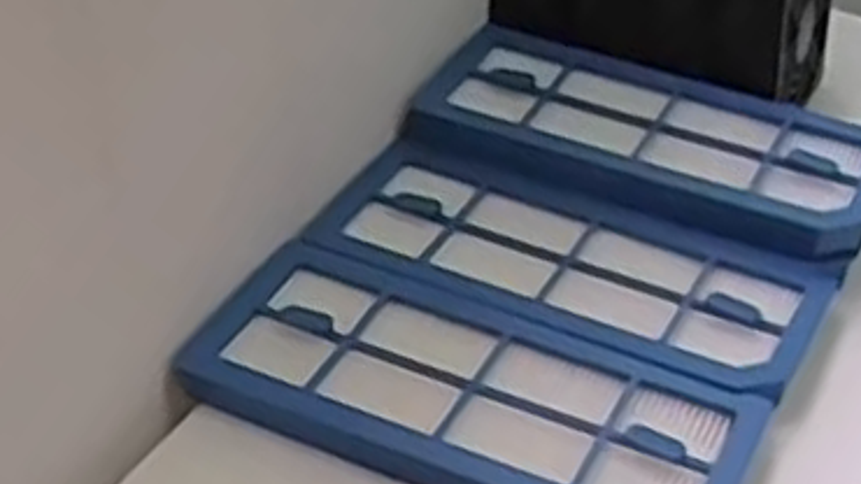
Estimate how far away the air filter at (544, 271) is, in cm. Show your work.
Edges: (335, 194), (816, 340)
Actual size ≈ 21.2 cm
Apparent size = √((816 - 335)² + (340 - 194)²) = 503 px
Focal length ≈ 1330 px
Distance = focal length · actual size / apparent size = 1330 · 21.2 / 503 = 56.1 cm
